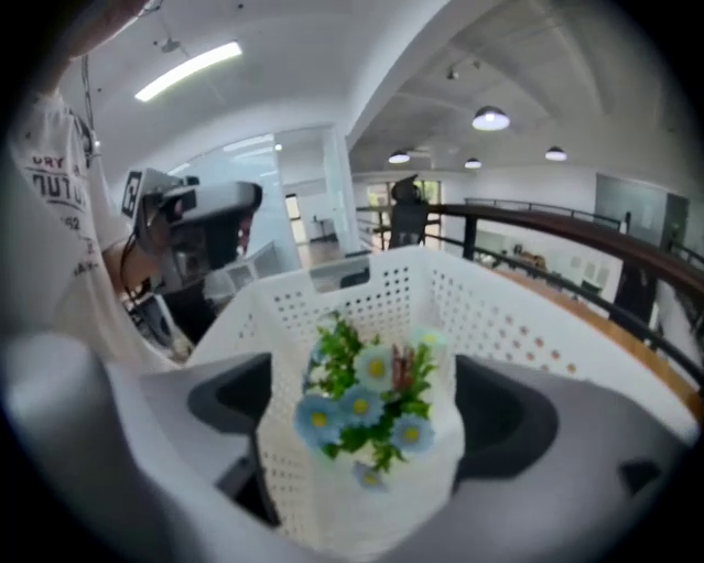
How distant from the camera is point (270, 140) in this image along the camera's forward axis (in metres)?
1.850

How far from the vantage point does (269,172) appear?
2.043 metres

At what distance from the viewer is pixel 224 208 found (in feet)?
0.417

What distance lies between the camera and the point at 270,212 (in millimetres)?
2269

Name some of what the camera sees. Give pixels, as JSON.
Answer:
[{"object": "flowers", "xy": [368, 402]}]
